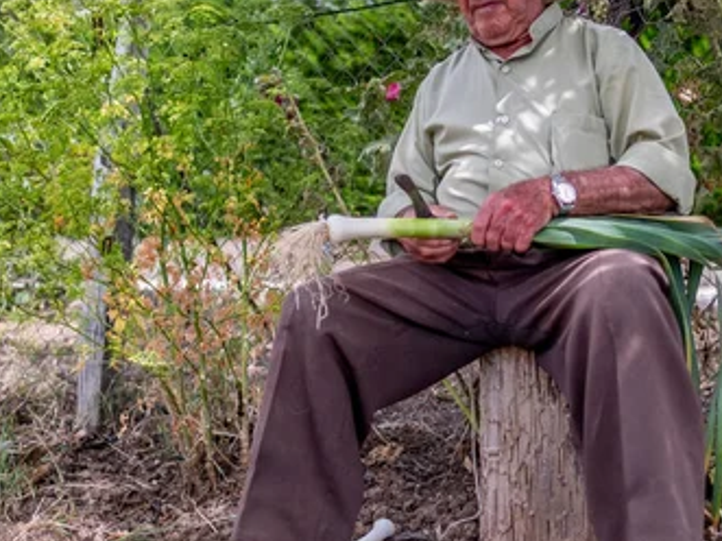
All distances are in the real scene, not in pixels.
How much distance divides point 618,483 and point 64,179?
160 cm

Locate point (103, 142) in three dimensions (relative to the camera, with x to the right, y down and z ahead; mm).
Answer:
(-651, -325, 2791)

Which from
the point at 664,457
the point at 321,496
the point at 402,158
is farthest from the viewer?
the point at 402,158

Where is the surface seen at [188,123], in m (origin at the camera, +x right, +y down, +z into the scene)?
(-0.43, -0.37, 2.72)

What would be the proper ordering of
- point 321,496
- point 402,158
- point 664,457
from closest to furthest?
1. point 664,457
2. point 321,496
3. point 402,158

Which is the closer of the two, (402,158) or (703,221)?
(703,221)

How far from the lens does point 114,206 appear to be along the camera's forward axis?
9.23ft

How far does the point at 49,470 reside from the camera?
3.28m

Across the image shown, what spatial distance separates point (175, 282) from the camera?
2832 millimetres

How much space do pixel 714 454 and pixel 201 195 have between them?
145 centimetres

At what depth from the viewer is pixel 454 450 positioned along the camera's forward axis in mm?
3034

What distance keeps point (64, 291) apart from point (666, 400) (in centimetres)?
189

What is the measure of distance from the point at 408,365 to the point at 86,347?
1320 millimetres

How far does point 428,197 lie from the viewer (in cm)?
255

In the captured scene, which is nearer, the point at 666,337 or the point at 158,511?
the point at 666,337

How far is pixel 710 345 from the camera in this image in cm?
260

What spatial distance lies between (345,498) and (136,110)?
125 cm

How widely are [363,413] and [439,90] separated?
83 centimetres

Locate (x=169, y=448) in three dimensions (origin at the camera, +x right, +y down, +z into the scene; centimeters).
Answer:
(-57, 53, 327)

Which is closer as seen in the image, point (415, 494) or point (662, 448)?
point (662, 448)

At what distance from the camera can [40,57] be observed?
2633 mm

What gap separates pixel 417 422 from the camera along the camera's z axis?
3.25m

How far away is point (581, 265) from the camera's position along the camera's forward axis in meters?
2.09
